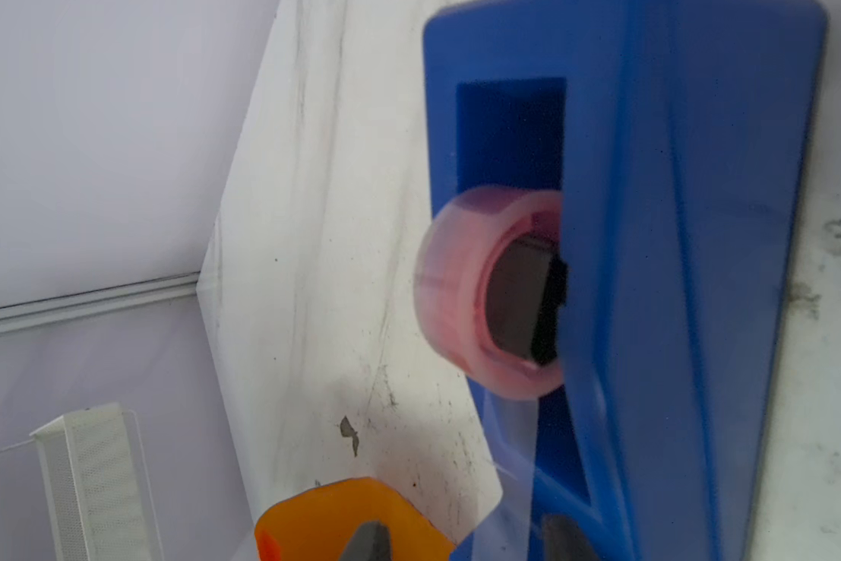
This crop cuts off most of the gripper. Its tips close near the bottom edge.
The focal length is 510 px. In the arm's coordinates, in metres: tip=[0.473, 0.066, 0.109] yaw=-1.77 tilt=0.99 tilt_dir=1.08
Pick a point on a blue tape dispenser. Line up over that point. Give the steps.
Blue tape dispenser: pixel (686, 206)
Going straight down, the gripper lands at: (576, 477)
Gap right in the picture ≈ 0.018 m
Gap up in the picture ≈ 0.058 m
Picture right, in the arm's axes = (cos(yaw), sin(yaw)) = (cos(-1.77), sin(-1.77)) = (-0.198, -0.980)
Picture up, in the arm's axes = (-sin(yaw), cos(yaw)) = (0.980, -0.198)
Move = gap right * picture right + gap up * picture up = 0.018 * (-0.198, -0.980) + 0.058 * (0.980, -0.198) = (0.053, -0.029) m
New position = tip + move = (0.473, 0.066) + (0.053, -0.029) = (0.526, 0.037) m
Length of the move = sqrt(0.053^2 + (-0.029)^2) = 0.060 m
Lined up before moving (within 0.02 m)? 0.060 >= 0.02, so no
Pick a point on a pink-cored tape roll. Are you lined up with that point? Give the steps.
Pink-cored tape roll: pixel (490, 299)
Going straight down, the gripper lands at: (576, 477)
Gap right in the picture ≈ -0.009 m
Gap up in the picture ≈ 0.039 m
Picture right, in the arm's axes = (cos(yaw), sin(yaw)) = (cos(-1.77), sin(-1.77)) = (-0.198, -0.980)
Picture up, in the arm's axes = (-sin(yaw), cos(yaw)) = (0.980, -0.198)
Move = gap right * picture right + gap up * picture up = -0.009 * (-0.198, -0.980) + 0.039 * (0.980, -0.198) = (0.040, 0.001) m
New position = tip + move = (0.473, 0.066) + (0.040, 0.001) = (0.513, 0.067) m
Length of the move = sqrt(0.040^2 + 0.001^2) = 0.040 m
Lined up (within 0.02 m)? 0.040 >= 0.02, so no
